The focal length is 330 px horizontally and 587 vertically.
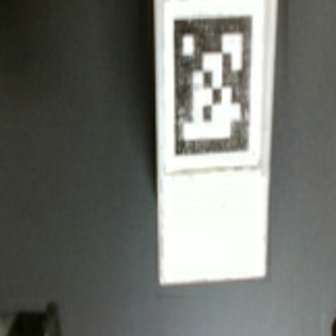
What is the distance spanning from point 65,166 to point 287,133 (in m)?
0.080

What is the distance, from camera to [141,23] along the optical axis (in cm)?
10.9

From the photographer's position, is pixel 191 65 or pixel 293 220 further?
pixel 293 220

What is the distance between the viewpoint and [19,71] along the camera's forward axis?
110 mm

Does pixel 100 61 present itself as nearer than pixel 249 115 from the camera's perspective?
No

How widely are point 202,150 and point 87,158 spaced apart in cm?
4.8

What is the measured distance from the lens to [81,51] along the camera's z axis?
110 mm

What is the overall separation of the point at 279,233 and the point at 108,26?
7.6 centimetres

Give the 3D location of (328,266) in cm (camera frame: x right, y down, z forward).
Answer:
(6.4, 2.2, 12.9)

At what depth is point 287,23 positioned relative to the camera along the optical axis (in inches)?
4.41

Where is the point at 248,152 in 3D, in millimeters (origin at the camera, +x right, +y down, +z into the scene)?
(22, -2, 88)

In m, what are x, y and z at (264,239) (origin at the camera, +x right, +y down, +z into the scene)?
(0.027, 0.011, 0.092)

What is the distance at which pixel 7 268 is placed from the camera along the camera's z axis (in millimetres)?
122

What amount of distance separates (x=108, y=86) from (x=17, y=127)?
0.105 ft

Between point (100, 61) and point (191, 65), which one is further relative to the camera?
point (100, 61)

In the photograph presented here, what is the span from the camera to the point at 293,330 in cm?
13.4

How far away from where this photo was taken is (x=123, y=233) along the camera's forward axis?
122 mm

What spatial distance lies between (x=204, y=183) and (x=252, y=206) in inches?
0.55

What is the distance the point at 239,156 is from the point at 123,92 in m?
0.045

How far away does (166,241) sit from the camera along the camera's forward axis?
91 millimetres

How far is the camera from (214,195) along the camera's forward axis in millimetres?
89
